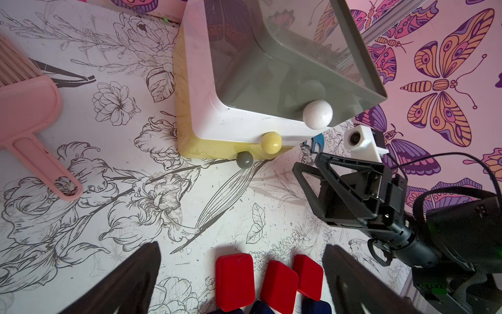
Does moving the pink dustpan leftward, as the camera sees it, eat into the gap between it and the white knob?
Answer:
no
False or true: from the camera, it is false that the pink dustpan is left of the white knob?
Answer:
false
